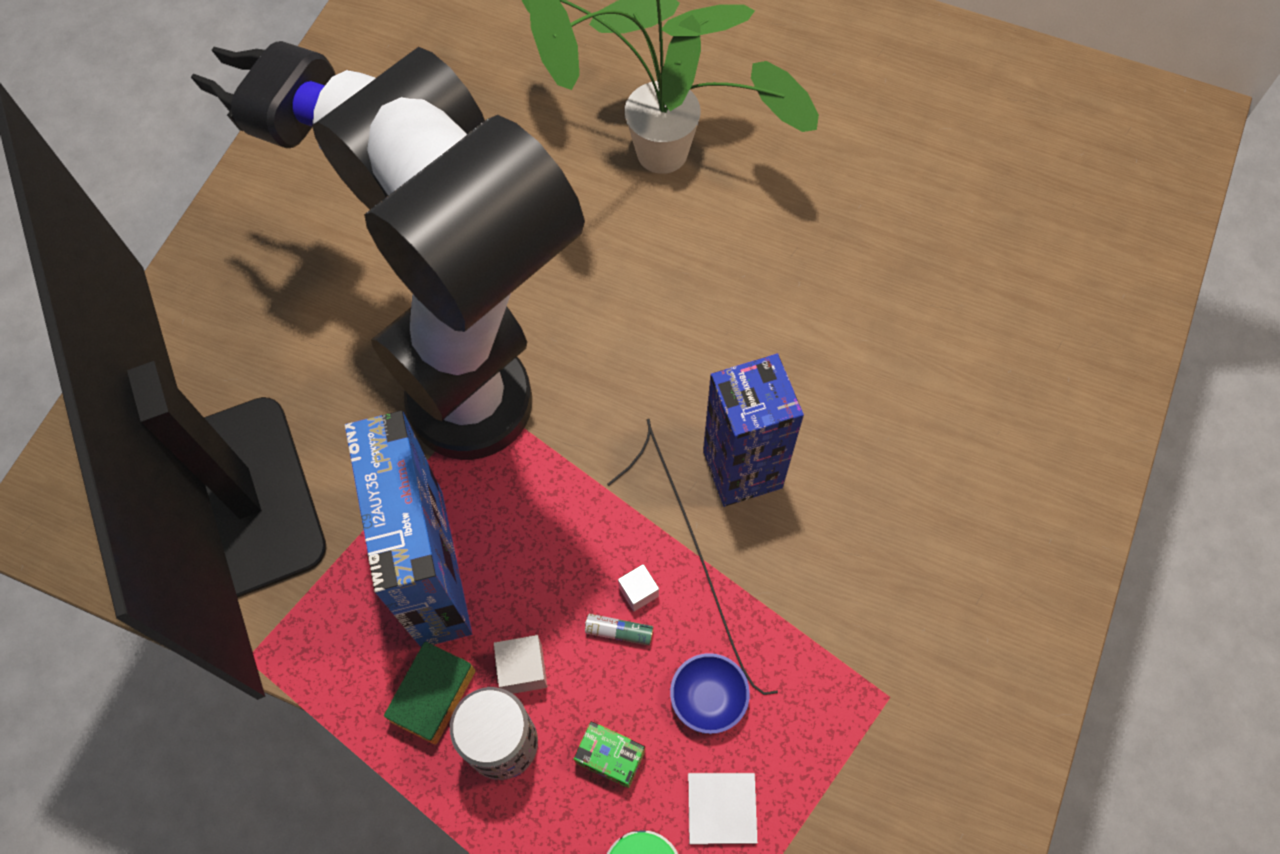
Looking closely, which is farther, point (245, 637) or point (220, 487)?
point (220, 487)

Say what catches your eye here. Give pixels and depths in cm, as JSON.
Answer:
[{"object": "tile", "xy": [722, 808], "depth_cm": 116.1}, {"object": "box", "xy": [407, 530], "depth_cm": 105.2}]

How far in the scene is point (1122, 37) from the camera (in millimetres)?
1509

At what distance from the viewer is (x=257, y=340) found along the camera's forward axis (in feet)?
4.55

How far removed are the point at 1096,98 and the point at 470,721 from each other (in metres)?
1.11

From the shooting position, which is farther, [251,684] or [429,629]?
[429,629]

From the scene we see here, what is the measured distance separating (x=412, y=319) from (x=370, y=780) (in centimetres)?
115.3

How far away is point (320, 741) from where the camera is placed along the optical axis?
2.00m

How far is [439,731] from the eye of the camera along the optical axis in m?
1.19

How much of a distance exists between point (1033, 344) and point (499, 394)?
0.63 metres

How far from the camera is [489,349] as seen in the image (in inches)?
44.83

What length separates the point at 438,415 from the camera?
3.928ft

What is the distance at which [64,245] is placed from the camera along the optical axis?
1019 millimetres

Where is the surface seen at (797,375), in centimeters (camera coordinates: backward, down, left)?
(-135.9, -6.0, -18.3)

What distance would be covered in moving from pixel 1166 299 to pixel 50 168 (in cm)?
121.6

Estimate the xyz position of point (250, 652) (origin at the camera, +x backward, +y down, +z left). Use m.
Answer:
(-1.117, 0.216, 0.373)

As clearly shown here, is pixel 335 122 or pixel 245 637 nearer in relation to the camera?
pixel 335 122

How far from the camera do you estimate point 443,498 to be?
51.20 inches
